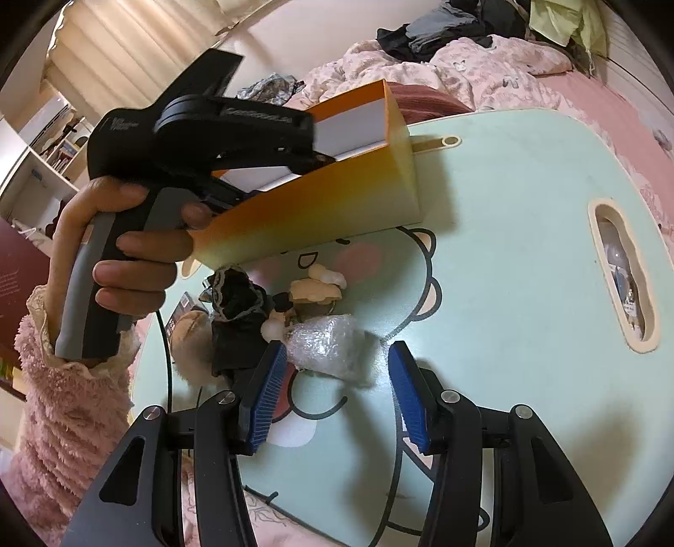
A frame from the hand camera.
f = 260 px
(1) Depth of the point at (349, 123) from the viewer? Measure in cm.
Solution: Roughly 22.5 cm.
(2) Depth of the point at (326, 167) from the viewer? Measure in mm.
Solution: 141 mm, roughly.
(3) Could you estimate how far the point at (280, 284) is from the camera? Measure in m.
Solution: It's 0.211 m away.
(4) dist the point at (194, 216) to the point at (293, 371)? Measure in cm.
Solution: Somewhere around 11.5 cm.
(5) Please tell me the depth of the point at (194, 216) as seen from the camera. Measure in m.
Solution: Roughly 0.126 m from the viewpoint.
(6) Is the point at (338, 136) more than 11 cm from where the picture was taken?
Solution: yes
